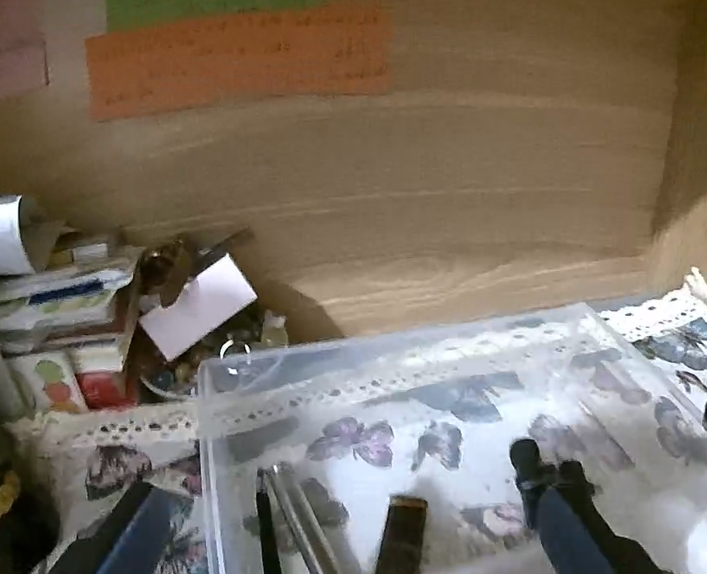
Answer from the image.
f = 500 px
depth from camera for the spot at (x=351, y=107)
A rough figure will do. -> 345 mm
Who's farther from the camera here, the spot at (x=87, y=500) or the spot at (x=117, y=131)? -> The spot at (x=117, y=131)
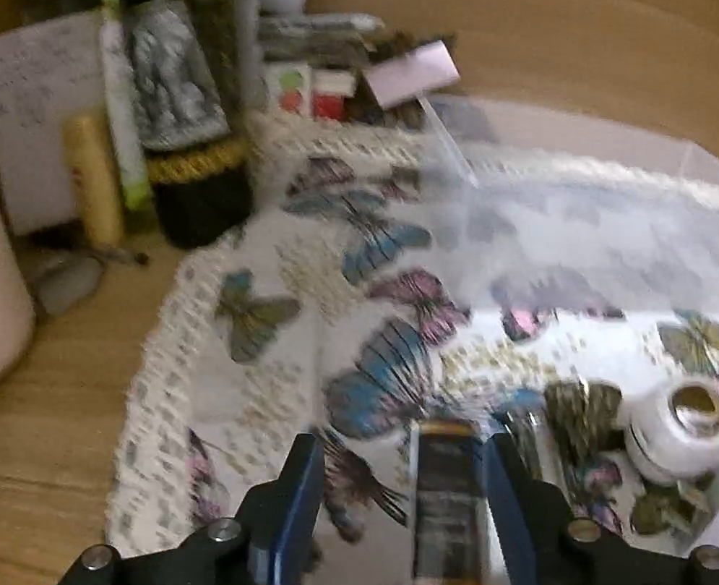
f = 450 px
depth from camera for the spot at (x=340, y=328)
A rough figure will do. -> 208 mm
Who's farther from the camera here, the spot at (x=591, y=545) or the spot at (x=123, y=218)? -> The spot at (x=123, y=218)
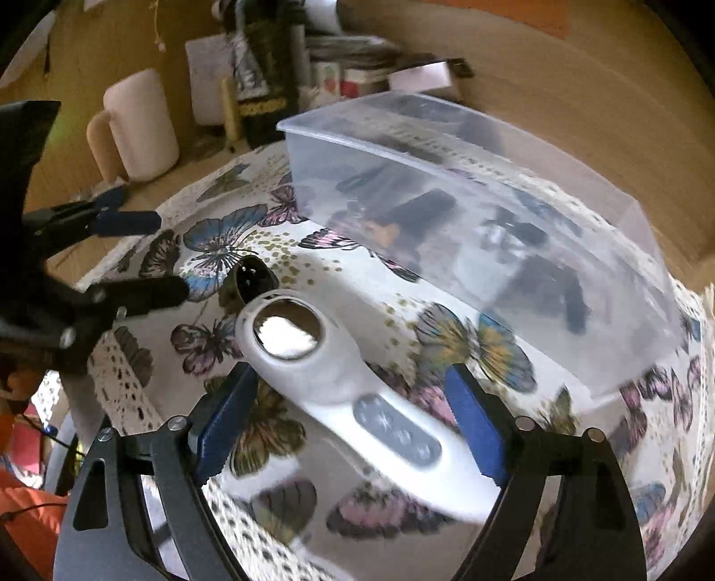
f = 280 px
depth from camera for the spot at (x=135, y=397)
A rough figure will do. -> 110 mm
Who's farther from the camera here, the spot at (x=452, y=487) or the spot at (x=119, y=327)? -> The spot at (x=119, y=327)
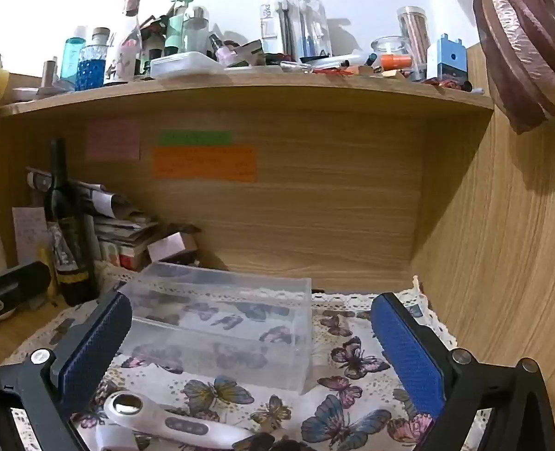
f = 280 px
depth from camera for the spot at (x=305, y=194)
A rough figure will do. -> 519 mm
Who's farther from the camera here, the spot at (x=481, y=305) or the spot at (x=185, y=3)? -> The spot at (x=185, y=3)
